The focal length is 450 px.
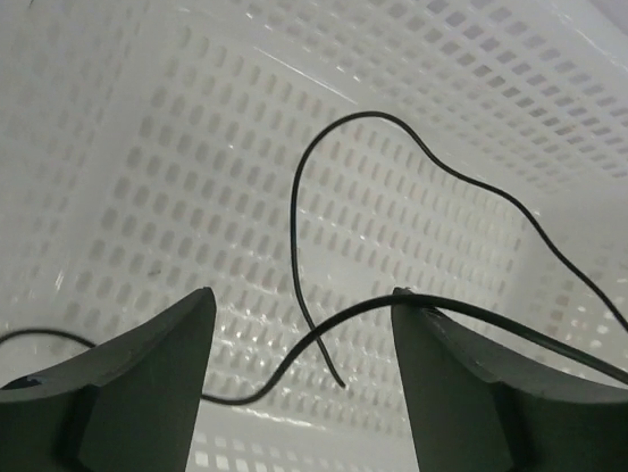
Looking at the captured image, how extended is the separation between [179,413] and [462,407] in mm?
68

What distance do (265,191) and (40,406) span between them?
19.0 cm

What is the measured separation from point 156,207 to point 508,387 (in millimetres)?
188

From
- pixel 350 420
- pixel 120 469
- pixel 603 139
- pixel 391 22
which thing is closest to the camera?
pixel 120 469

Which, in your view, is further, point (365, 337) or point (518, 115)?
point (365, 337)

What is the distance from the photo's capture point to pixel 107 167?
206mm

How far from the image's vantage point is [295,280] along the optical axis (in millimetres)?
246

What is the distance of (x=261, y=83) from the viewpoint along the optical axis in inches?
9.17

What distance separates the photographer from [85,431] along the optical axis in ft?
0.209

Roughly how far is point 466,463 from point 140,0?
0.201 metres

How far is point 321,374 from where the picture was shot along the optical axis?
10.12 inches

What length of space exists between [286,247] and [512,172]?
153 mm

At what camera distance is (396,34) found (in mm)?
209

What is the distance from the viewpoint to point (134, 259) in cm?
21.6

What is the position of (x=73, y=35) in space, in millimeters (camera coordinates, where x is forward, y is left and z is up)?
(153, 84, 69)

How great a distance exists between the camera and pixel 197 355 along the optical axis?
0.415 feet

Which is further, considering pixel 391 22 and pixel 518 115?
pixel 518 115

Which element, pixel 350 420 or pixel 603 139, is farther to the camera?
pixel 350 420

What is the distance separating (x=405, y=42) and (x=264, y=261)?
129 mm

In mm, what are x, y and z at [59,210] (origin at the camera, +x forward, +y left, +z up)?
(189, 110, 11)

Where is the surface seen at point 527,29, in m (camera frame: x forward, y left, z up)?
(0.186, -0.088, 0.085)

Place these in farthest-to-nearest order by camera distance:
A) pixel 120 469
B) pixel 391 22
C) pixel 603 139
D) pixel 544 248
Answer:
1. pixel 544 248
2. pixel 603 139
3. pixel 391 22
4. pixel 120 469

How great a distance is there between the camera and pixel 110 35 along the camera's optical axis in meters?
0.178
